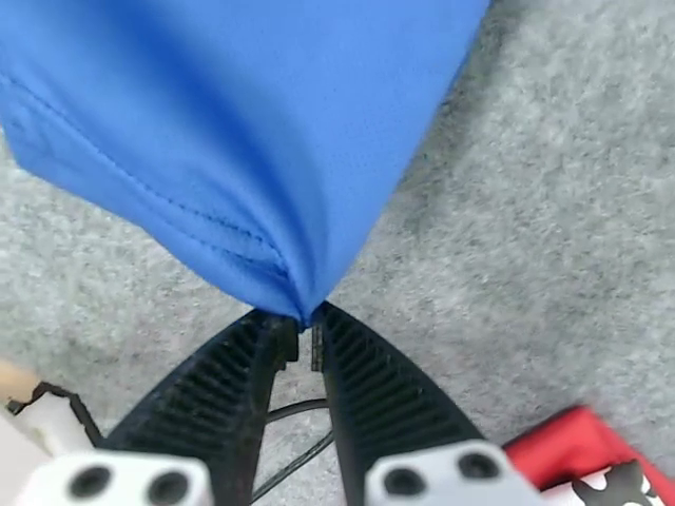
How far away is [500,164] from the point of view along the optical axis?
0.474 feet

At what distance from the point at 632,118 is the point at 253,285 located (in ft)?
0.38

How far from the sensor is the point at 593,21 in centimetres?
12.5

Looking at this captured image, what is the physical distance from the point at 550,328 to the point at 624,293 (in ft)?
0.09

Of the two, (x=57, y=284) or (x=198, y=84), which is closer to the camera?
(x=198, y=84)

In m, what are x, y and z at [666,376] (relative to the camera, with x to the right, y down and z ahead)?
(0.125, 0.049, 0.178)

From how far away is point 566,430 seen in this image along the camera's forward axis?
0.18 m

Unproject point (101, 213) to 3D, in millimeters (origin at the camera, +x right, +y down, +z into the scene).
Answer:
(-76, -11, 160)

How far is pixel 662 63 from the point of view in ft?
0.42

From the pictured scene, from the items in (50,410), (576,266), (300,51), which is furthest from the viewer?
(50,410)

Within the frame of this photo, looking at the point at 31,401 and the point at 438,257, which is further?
the point at 31,401

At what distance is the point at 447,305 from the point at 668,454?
12.2 cm

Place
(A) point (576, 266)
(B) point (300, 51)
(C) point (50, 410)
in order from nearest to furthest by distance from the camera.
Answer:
(B) point (300, 51) < (A) point (576, 266) < (C) point (50, 410)

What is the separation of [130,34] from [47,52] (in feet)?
0.08

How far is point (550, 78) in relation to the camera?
0.435 feet

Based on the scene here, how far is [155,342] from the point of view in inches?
7.28

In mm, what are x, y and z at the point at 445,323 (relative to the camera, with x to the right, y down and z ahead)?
(41, 28, 173)

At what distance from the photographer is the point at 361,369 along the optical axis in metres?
0.10

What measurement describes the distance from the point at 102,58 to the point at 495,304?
0.14 metres

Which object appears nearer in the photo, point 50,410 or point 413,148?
point 413,148

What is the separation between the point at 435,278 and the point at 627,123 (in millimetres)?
72

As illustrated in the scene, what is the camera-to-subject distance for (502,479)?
7.4cm

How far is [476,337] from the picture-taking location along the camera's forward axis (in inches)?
6.89
